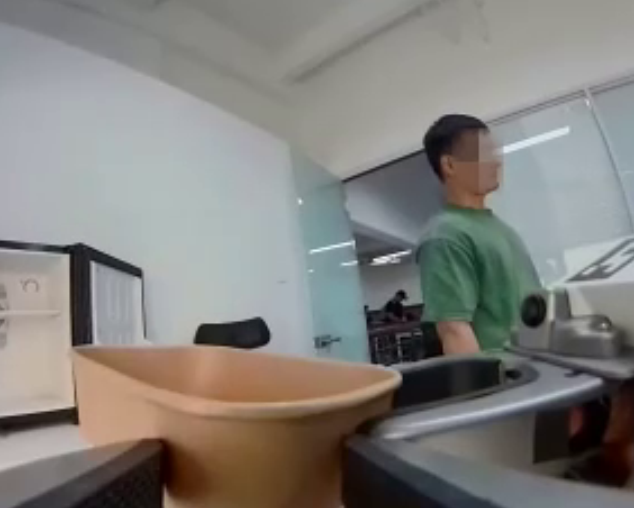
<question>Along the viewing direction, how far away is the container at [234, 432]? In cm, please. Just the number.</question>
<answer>9.3</answer>
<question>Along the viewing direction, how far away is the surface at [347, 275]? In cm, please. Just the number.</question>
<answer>275.3</answer>
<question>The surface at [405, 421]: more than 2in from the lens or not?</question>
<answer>Yep.</answer>
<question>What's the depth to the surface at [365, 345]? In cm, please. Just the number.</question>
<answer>277.6</answer>
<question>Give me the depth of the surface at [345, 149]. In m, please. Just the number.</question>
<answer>2.930</answer>
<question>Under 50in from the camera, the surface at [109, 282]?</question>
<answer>Yep.</answer>
